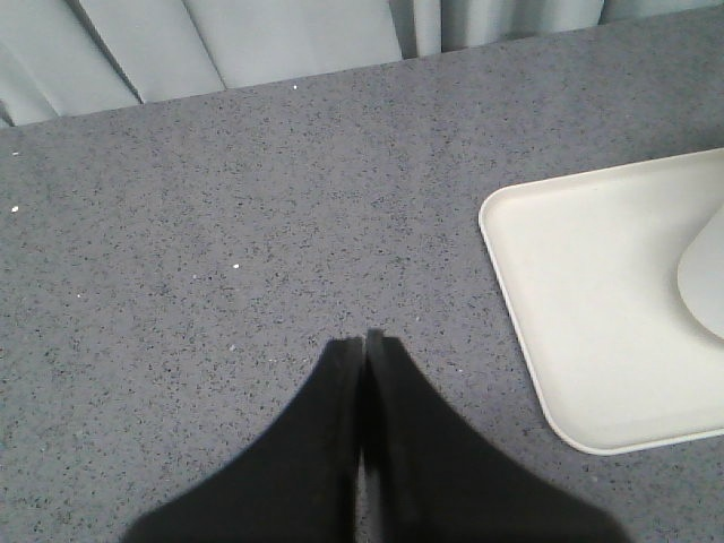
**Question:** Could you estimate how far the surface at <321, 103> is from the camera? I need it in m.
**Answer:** 0.57 meters

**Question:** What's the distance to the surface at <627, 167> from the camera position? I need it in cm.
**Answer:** 47 centimeters

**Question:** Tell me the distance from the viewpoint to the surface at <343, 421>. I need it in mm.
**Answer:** 82 millimeters

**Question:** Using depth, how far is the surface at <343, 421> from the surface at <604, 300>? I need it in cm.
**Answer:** 38 centimeters

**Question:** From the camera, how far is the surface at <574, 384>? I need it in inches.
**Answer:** 15 inches

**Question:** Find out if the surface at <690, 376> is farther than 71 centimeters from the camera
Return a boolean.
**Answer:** false

